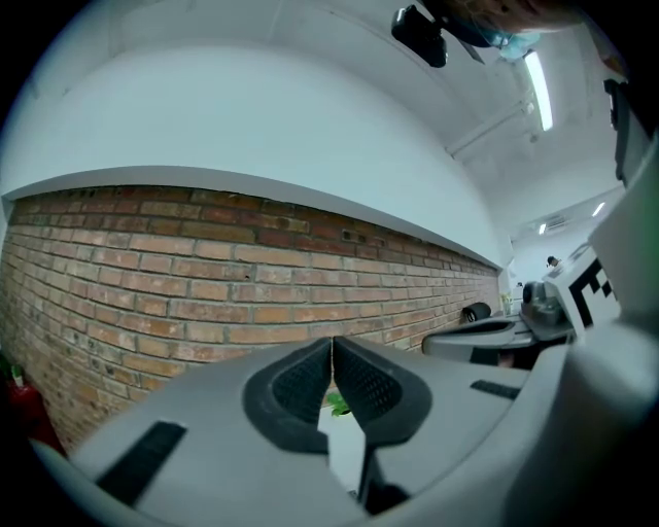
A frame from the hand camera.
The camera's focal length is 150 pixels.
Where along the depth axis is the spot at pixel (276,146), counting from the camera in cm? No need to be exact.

approx. 37 cm

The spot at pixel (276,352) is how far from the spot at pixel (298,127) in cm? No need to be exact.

approx. 62 cm

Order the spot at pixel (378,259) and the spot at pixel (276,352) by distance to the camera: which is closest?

the spot at pixel (276,352)

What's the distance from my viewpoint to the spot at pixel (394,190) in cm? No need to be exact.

approx. 57 cm

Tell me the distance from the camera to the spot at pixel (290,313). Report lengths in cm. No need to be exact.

approx. 44 cm

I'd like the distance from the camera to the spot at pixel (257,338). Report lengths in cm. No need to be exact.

approx. 39 cm

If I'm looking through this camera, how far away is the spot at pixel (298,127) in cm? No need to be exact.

approx. 42 cm

